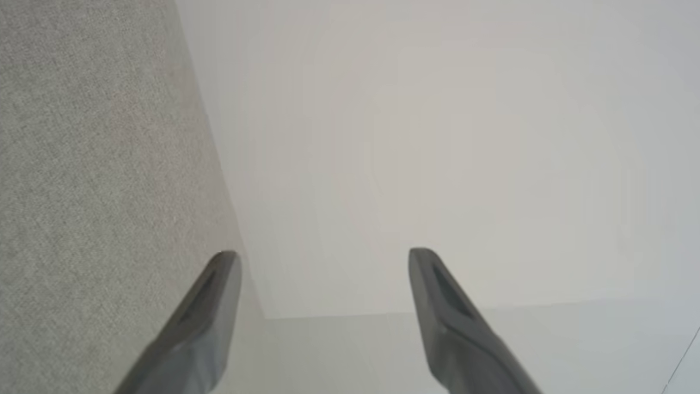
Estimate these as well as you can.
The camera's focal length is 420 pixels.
Prompt: how far the spot at pixel (3,257) from the spot at pixel (150,95)
In centimetres, please. Number only.
Response: 14.0

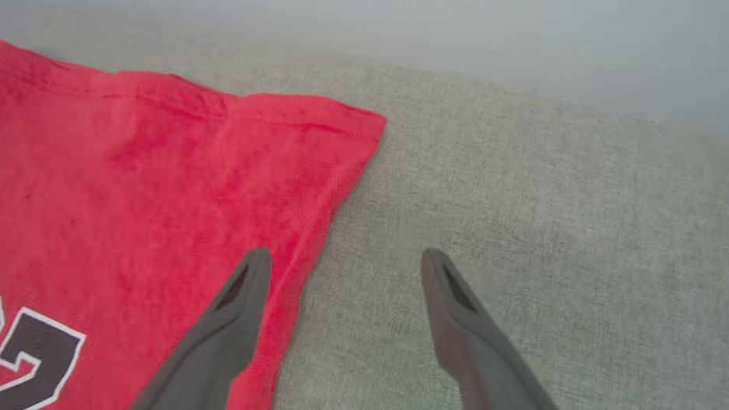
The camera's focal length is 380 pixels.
Prompt: how far the spot at pixel (416,373) from the spot at pixel (72,328)
In centimetres, please. Number only.
Response: 17.4

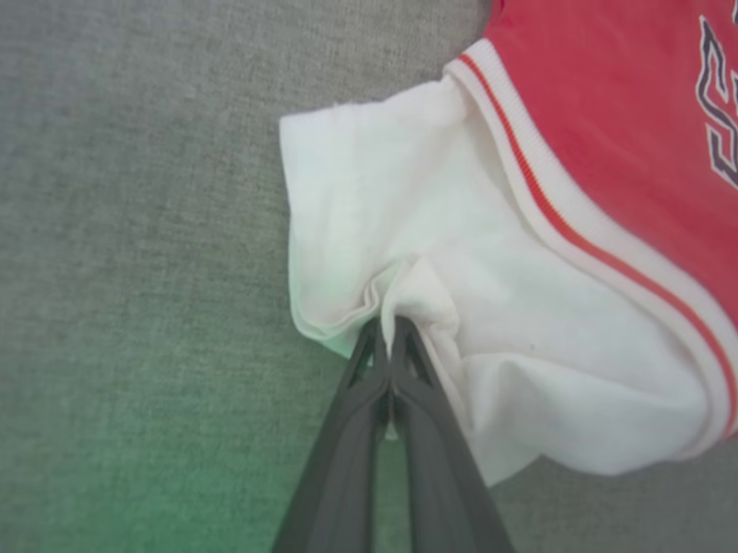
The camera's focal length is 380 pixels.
Prompt: how far the spot at pixel (213,532) from the white cloth at (443,253)
In centimetres, please. Number only.
Response: 8.6

